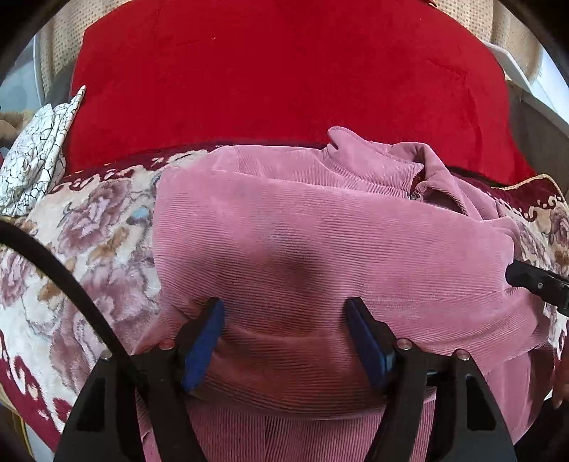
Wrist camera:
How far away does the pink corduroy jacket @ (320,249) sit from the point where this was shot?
11.6 centimetres
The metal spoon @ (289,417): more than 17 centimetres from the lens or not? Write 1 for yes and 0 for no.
Not found
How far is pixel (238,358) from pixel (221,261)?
5.4 centimetres
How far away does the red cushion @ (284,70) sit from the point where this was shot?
29.8 centimetres
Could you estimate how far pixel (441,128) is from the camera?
31.7 centimetres
